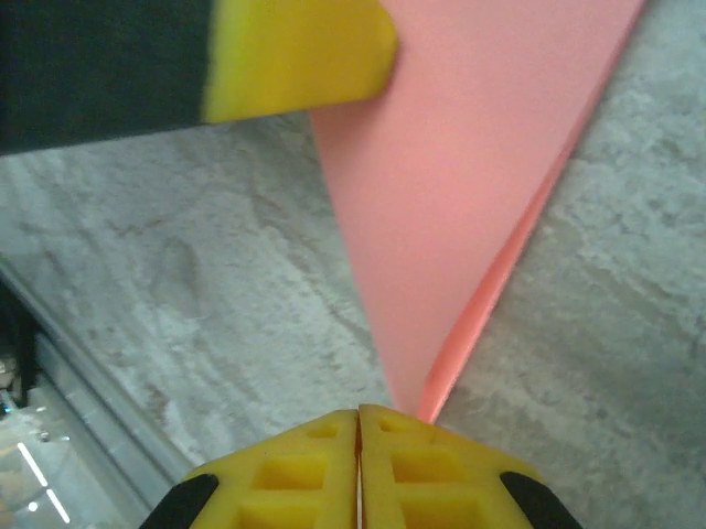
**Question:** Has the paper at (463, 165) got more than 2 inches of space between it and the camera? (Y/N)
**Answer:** Y.

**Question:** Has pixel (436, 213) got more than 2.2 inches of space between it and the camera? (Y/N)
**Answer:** Y.

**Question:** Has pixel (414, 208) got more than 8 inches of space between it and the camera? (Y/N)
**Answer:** N.

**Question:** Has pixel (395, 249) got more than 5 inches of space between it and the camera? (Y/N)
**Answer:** N.

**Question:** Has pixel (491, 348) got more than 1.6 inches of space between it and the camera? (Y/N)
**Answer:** Y.

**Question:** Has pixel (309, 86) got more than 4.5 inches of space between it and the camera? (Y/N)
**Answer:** N.

